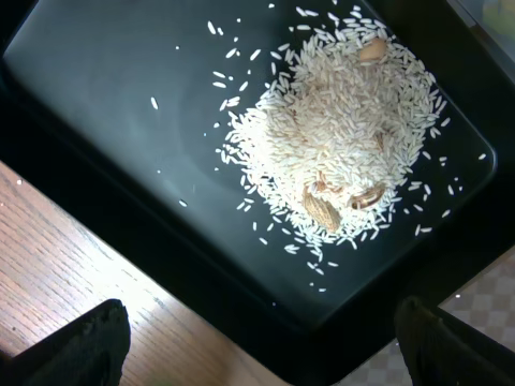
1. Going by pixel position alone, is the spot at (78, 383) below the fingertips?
Yes.
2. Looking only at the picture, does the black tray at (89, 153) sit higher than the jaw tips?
Yes.
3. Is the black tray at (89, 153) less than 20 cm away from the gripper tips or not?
Yes.
